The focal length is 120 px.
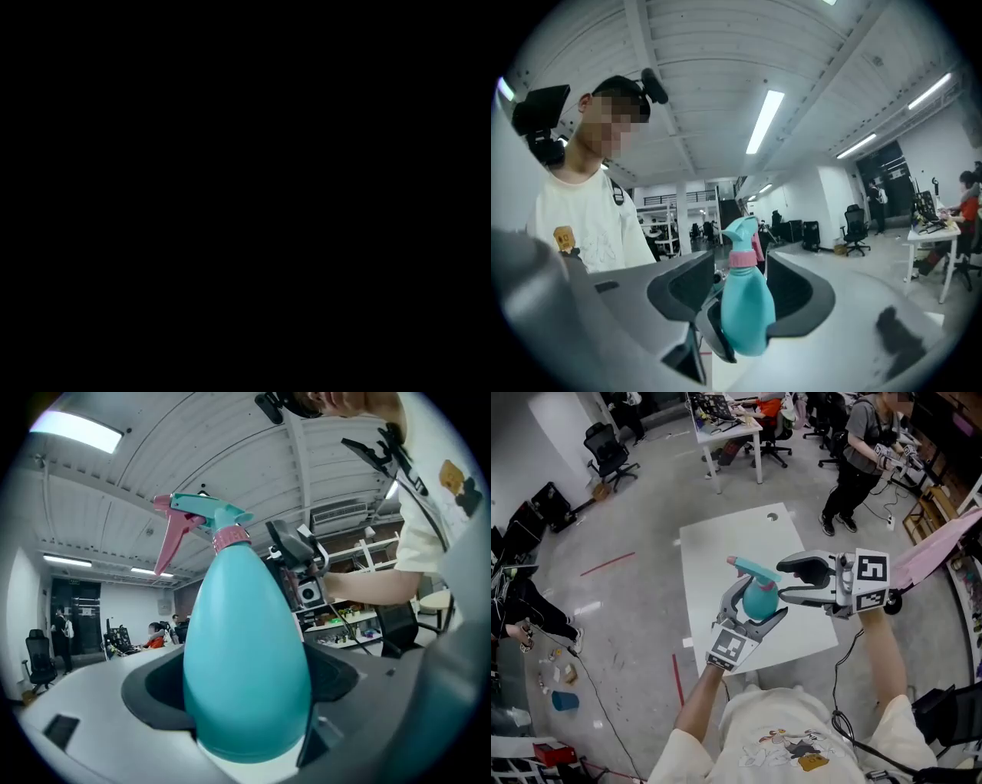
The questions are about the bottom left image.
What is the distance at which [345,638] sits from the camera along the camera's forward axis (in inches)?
69.99

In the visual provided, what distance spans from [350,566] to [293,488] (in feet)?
7.204

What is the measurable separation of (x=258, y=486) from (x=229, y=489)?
450 millimetres

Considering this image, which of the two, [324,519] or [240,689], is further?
[324,519]

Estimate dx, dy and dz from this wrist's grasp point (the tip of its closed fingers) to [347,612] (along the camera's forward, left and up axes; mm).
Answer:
(1834, -2154, -451)

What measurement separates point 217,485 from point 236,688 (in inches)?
80.09

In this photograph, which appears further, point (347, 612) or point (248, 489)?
point (347, 612)

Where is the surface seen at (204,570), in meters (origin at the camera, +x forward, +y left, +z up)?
(4.272, 1.513, 0.667)

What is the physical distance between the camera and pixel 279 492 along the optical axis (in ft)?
5.178

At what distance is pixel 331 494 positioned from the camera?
155.4cm

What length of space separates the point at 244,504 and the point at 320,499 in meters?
1.534

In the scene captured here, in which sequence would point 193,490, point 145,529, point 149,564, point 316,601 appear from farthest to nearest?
point 149,564 → point 145,529 → point 193,490 → point 316,601

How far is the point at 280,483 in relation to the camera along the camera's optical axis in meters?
1.413

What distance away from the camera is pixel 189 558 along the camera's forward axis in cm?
322.8

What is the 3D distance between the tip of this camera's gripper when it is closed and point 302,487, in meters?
2.221

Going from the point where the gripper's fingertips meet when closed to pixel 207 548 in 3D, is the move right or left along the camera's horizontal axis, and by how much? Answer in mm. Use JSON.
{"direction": "left", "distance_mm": 976}

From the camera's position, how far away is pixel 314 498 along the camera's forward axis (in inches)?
65.96

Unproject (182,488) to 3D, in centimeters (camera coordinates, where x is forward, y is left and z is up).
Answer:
(122.4, 87.5, 141.1)

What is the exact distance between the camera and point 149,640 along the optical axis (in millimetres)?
1583

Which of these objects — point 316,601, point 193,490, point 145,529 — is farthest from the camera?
point 145,529

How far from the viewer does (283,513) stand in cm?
209.0

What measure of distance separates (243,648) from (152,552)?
11.521ft

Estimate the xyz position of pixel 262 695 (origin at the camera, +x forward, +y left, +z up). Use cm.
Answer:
(6.1, -1.3, -7.3)

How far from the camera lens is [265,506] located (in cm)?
188.1

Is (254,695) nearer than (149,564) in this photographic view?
Yes

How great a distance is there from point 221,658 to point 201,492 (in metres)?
1.650

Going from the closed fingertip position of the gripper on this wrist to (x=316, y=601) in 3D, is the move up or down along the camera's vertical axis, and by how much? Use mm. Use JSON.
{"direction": "up", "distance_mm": 33}
